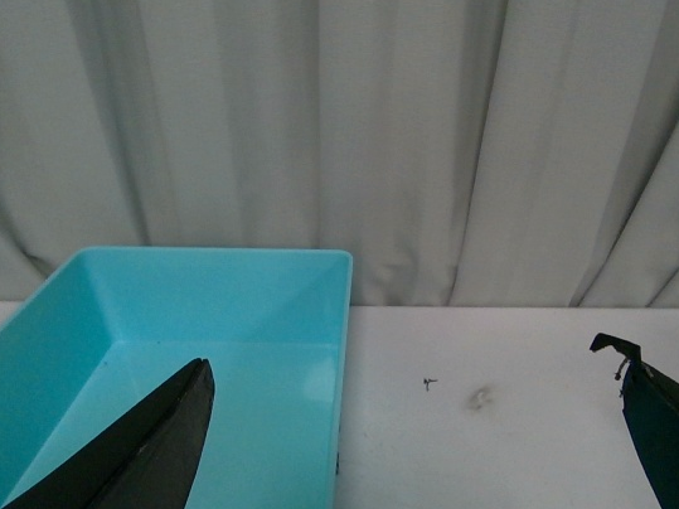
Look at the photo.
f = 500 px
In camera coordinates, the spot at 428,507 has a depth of fourteen inches.
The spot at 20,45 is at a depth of fifteen inches.
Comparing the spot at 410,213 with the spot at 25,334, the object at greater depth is the spot at 410,213.
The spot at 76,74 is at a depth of fifteen inches.
